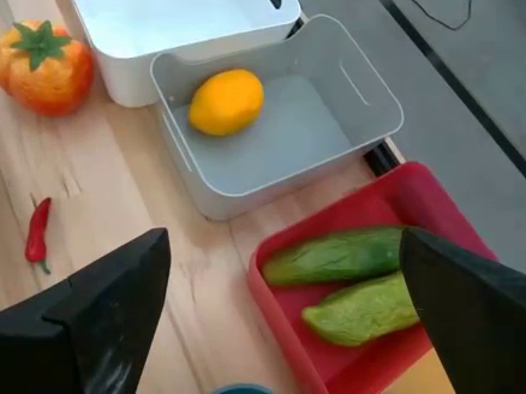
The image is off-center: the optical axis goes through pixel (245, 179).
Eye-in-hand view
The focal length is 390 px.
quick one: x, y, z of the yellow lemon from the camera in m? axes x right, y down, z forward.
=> (-0.019, -0.070, 0.348)
